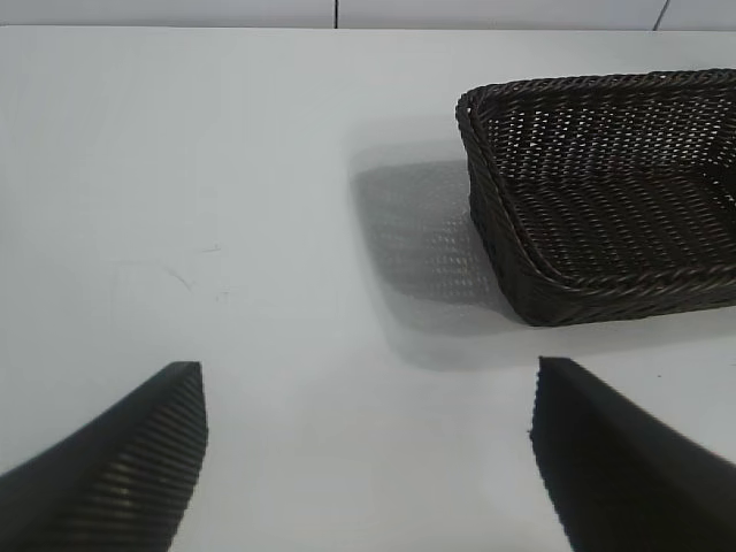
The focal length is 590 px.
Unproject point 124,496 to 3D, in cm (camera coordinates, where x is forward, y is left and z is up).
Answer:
(8.1, 3.4, -3.2)

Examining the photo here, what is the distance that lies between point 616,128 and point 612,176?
5.0 cm

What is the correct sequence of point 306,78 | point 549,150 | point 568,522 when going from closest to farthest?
point 568,522 < point 549,150 < point 306,78

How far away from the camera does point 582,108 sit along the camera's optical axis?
18.51 inches

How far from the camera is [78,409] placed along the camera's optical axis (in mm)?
367

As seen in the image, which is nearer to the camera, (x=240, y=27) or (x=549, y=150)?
(x=549, y=150)

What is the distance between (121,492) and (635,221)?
0.484 meters

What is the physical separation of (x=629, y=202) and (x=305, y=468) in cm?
34.5

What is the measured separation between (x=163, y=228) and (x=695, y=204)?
441mm

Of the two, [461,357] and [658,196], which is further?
[658,196]

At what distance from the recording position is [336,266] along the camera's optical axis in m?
0.456

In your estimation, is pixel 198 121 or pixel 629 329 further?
pixel 198 121

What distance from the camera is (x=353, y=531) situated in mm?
334

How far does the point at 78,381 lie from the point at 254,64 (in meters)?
0.374

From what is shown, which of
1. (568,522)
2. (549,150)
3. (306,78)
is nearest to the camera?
(568,522)

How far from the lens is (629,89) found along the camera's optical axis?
467mm

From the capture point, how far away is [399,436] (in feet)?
1.218

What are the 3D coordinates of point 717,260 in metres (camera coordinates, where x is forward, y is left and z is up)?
(0.469, -0.268, 0.000)

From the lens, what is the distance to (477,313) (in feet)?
1.433

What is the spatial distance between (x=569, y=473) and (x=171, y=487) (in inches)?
2.76

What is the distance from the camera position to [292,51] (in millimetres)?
639

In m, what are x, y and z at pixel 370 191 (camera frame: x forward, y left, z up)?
(0.512, 0.003, 0.060)

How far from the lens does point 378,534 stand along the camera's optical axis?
0.334 metres
